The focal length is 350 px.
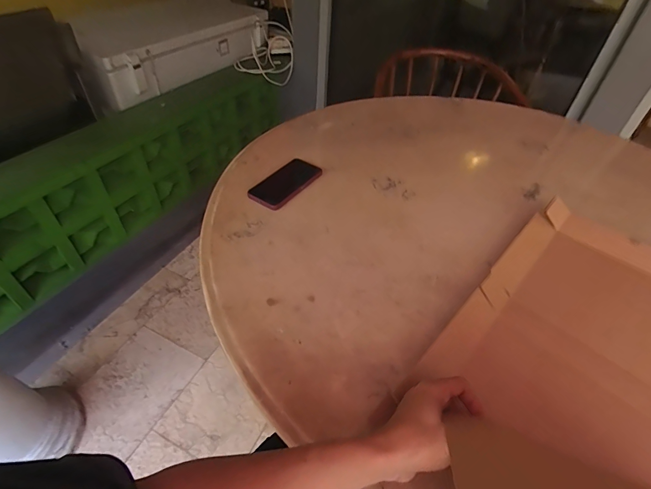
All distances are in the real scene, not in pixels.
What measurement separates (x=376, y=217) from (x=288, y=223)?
0.171m

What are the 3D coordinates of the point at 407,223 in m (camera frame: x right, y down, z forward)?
(0.160, -0.041, 0.683)

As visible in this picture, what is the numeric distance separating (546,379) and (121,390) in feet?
4.137

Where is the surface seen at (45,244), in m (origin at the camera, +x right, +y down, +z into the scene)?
(-1.050, -0.001, 1.311)

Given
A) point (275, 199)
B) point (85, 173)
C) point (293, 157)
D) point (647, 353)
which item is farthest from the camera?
point (85, 173)

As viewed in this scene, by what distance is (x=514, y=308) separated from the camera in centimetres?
53.9

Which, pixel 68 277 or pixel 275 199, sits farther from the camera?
pixel 68 277

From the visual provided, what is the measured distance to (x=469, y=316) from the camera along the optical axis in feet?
1.632

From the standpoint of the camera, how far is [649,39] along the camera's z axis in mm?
1378

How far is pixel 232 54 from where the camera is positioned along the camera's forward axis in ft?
6.612

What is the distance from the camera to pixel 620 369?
482 mm

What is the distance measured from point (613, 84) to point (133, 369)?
2236mm

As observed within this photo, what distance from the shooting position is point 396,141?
0.916 metres

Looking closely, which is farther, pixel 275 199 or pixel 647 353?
pixel 275 199

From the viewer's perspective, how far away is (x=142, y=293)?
1.456 meters

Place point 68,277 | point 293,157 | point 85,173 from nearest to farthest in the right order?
1. point 293,157
2. point 85,173
3. point 68,277

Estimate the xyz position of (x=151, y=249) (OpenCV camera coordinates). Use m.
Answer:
(-0.856, 0.026, 1.722)

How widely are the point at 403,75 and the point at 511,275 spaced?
1193 millimetres

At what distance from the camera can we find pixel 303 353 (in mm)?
472

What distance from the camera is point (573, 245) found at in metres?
0.650

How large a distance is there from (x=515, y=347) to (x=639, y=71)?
1.637 metres

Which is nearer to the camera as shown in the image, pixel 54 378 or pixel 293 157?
pixel 293 157

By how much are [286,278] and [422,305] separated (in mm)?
218
